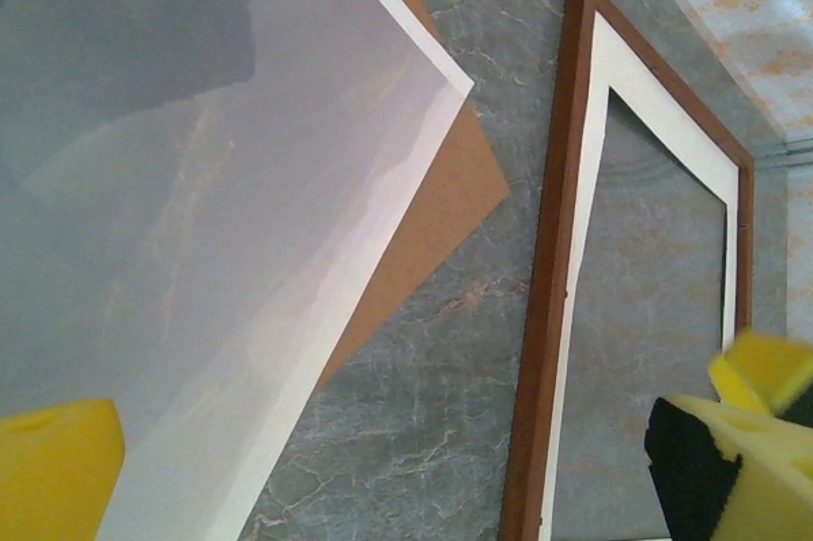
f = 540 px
The gap from the gripper tips to the brown cardboard backing board seen at <461, 188> is around 21.1 cm.
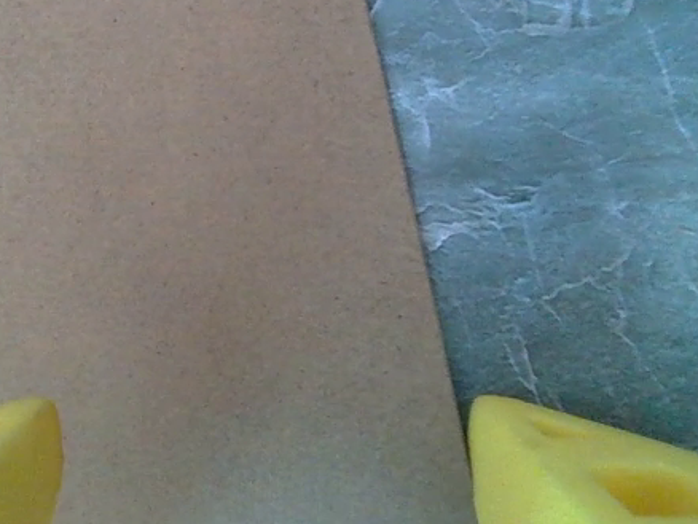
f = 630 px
The gap from the gripper tips to the brown backing board seen at <70, 155> is around 6.4 cm.
